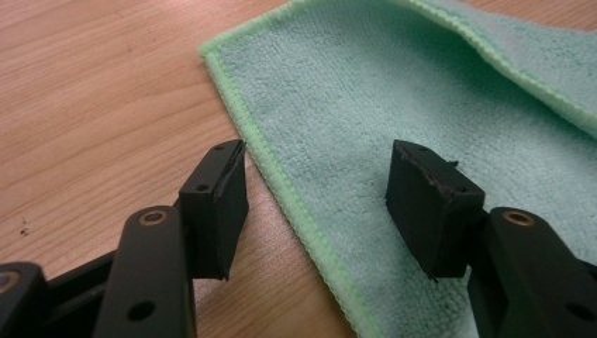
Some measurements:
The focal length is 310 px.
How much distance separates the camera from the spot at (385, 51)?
The spot at (385, 51) sits about 12.5 cm away.
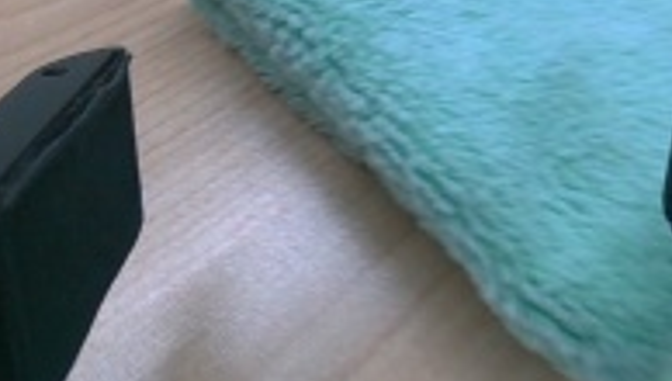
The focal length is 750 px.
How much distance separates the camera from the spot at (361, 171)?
The spot at (361, 171) sits about 15.1 cm away.
